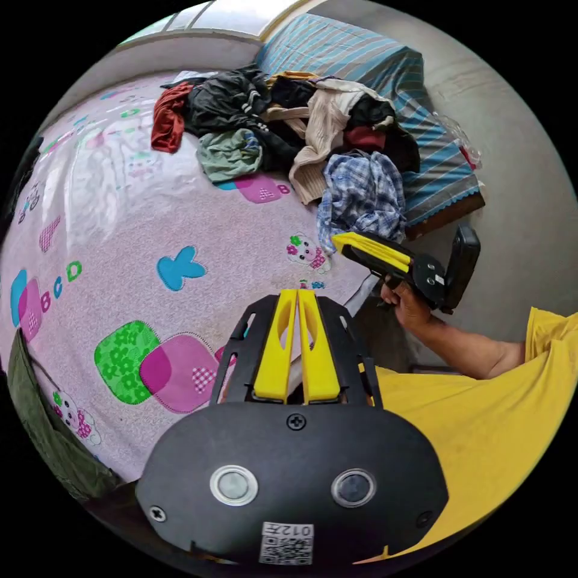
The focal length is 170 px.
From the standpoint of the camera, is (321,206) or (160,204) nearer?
(160,204)

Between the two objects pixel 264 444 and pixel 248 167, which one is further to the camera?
pixel 248 167

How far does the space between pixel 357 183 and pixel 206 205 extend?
0.565 metres

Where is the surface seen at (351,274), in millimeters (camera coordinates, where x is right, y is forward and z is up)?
(233, 631, 80)

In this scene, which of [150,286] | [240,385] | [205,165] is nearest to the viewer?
[240,385]

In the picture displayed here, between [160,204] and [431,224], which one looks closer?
[160,204]

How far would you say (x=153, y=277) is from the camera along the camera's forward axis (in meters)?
0.305

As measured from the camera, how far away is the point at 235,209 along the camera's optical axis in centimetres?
45.4

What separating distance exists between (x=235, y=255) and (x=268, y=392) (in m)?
0.410

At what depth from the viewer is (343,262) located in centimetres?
62.7

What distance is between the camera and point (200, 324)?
1.118ft

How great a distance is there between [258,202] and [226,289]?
311 mm

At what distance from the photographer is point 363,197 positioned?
0.591m

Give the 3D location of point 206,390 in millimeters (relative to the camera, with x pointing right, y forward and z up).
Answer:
(-185, 305, -206)

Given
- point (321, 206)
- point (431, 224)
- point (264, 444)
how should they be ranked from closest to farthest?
point (264, 444) → point (321, 206) → point (431, 224)

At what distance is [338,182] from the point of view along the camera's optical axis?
0.579 m

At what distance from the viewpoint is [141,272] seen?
292 mm

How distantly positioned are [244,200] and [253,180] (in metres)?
0.116

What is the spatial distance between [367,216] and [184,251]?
682 millimetres

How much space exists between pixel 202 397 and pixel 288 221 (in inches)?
22.21

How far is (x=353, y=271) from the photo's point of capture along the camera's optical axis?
64.2 cm

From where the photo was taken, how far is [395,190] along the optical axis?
672mm

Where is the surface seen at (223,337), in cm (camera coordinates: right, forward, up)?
(-15.6, 35.9, -9.6)
